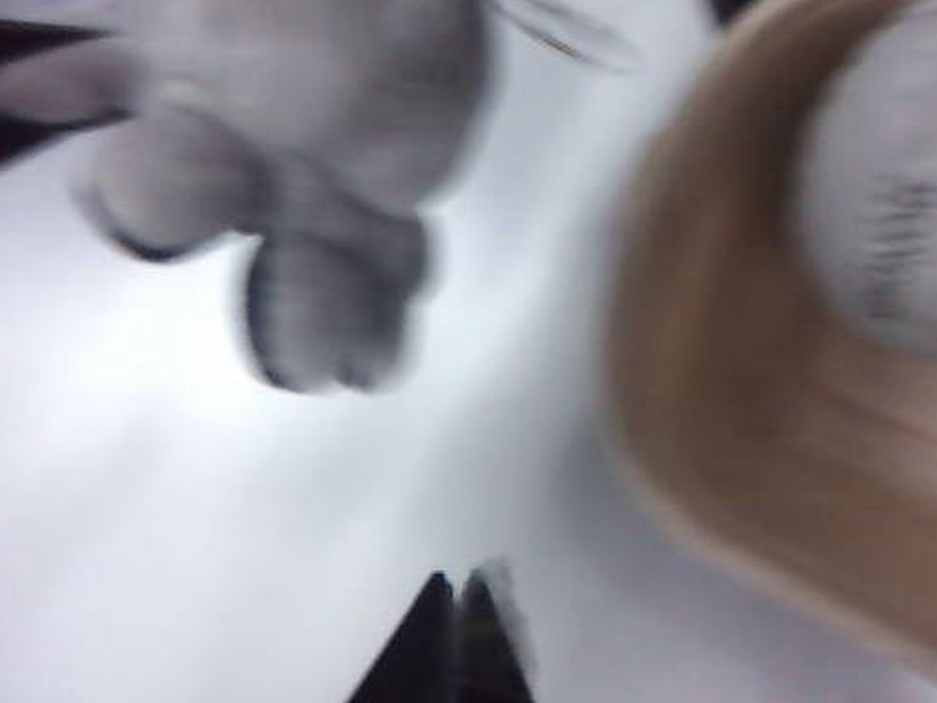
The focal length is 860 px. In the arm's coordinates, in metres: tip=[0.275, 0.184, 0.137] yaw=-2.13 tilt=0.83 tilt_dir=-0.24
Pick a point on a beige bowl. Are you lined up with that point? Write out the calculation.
Beige bowl: pixel (936, 508)
Spot straight below the gripper: (661, 512)
Error right in the picture ≈ 0.058 m
Error up in the picture ≈ 0.004 m
Picture right, in the arm's axes = (cos(yaw), sin(yaw)) = (cos(-2.13), sin(-2.13)) = (-0.531, -0.848)
Picture up, in the arm's axes = (-sin(yaw), cos(yaw)) = (0.848, -0.531)
Move = error right × picture right + error up × picture up = 0.058 × (-0.531, -0.848) + 0.004 × (0.848, -0.531) = (-0.027, -0.051) m
Target = tip + move = (0.275, 0.184) + (-0.027, -0.051) = (0.248, 0.133) m
Distance to move = √((-0.027)² + (-0.051)²) = 0.058 m
Lined up (within 0.02 m)? 0.058 ≥ 0.02, so no
